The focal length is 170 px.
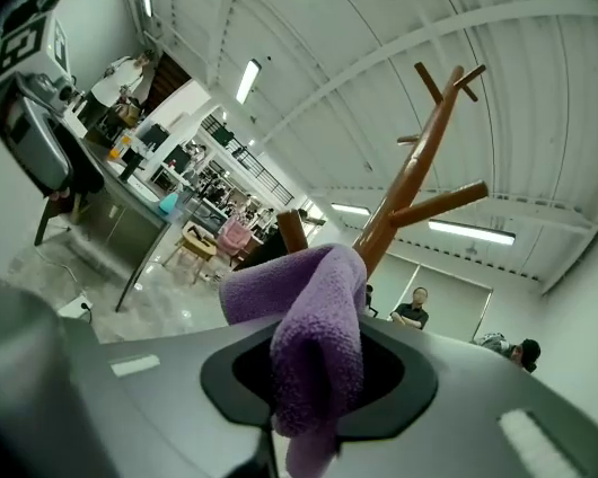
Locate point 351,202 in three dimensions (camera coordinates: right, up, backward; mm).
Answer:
(1227, 867, -3812)

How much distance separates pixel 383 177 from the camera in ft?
7.951

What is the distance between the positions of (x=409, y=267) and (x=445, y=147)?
293.8 cm

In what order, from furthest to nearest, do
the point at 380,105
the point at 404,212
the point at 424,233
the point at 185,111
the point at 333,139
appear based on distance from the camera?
the point at 185,111 → the point at 424,233 → the point at 333,139 → the point at 380,105 → the point at 404,212

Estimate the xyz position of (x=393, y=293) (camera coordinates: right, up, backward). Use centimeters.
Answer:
(210.7, -127.9, -342.0)

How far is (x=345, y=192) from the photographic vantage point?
3.490 metres

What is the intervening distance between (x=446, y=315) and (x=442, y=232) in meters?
1.626

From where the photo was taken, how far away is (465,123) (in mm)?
910

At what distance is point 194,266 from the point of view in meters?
2.322

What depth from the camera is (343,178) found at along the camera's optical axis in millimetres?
3261

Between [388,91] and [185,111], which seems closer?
[388,91]

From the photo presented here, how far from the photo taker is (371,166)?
2.386 m

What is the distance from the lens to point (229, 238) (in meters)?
3.528

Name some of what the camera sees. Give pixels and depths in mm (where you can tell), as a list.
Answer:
- pole (413, 179): 165 mm
- purple cloth (314, 326)

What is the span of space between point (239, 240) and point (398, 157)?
130.17 inches

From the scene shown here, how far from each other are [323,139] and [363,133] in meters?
0.847

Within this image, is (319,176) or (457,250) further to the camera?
(319,176)

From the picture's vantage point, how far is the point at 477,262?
2.250 m
